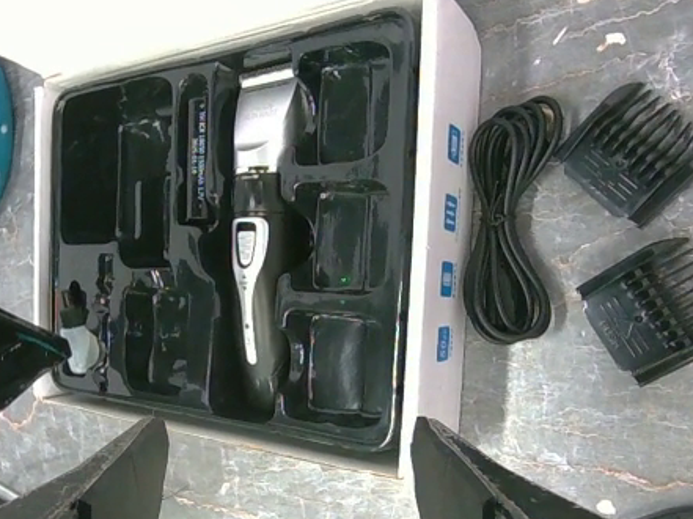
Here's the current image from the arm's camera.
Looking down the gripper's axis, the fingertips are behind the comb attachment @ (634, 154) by 6 in.
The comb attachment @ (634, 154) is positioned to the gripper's right.
